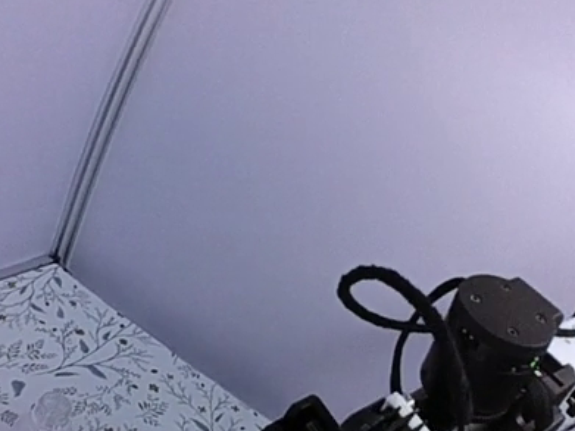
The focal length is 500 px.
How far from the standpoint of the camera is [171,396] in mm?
699

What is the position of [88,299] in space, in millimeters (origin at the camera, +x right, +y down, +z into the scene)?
(-345, 143, 816)

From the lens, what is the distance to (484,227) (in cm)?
69.3

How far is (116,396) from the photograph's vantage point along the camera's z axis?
642 mm

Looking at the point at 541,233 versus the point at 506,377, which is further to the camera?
the point at 541,233

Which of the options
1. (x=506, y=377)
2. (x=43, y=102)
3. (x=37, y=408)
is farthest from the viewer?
(x=43, y=102)

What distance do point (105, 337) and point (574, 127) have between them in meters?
0.78

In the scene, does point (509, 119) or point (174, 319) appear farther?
point (174, 319)

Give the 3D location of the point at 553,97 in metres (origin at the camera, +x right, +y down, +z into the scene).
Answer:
(0.381, -0.172, 0.640)

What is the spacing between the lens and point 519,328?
0.22m

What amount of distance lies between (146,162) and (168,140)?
0.06 metres

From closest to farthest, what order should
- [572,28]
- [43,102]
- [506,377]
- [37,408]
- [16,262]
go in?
[506,377] → [37,408] → [572,28] → [43,102] → [16,262]

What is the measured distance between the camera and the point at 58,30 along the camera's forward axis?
63.8 centimetres

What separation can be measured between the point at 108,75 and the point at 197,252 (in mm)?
343

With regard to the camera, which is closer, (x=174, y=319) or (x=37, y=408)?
(x=37, y=408)

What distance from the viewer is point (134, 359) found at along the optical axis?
734 mm

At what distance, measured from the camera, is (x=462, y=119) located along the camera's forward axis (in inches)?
26.97

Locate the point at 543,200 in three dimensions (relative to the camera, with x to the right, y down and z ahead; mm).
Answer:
(369, -26, 662)

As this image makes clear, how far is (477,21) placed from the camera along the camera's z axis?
0.66 m

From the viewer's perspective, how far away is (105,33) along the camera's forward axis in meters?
0.73

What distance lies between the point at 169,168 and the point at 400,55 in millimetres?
419

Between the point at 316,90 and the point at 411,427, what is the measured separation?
0.64 m

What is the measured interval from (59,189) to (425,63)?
0.65m
